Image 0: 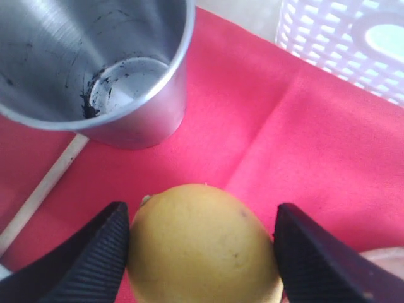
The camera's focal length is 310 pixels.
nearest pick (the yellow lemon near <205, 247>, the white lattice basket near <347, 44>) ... the yellow lemon
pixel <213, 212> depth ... 4.2 inches
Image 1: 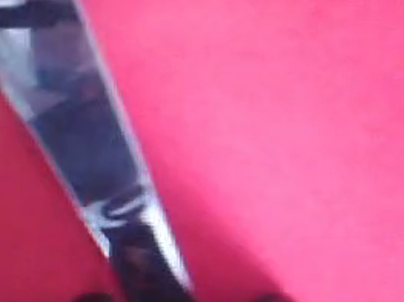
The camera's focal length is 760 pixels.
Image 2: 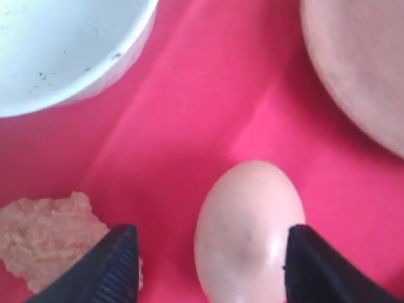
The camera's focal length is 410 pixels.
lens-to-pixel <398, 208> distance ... 6.7 inches
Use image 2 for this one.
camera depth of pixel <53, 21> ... 8.3 inches
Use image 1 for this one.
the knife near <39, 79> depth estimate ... 3.9 inches
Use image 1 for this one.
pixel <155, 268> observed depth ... 4.3 inches
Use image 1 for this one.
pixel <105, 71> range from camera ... 3.9 inches
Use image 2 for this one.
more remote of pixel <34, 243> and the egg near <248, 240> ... pixel <34, 243>
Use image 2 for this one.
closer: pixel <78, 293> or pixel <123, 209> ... pixel <78, 293>
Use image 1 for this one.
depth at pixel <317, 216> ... 4.2 inches
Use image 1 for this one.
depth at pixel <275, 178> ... 4.2 inches
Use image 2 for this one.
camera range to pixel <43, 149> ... 8.0 inches
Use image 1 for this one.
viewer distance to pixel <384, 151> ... 4.2 inches
